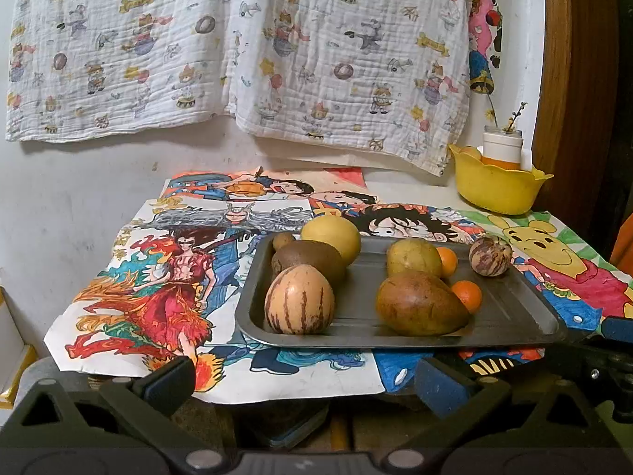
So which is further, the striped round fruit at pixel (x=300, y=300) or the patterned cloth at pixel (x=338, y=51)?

The patterned cloth lies farther out.

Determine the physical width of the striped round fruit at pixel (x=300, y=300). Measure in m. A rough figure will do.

0.05 meters, roughly.

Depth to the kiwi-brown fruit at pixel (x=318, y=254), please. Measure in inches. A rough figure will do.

Its depth is about 12 inches.

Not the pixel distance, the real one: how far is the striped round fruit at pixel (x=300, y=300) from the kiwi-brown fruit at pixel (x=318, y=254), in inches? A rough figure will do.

About 3 inches, straight-line.

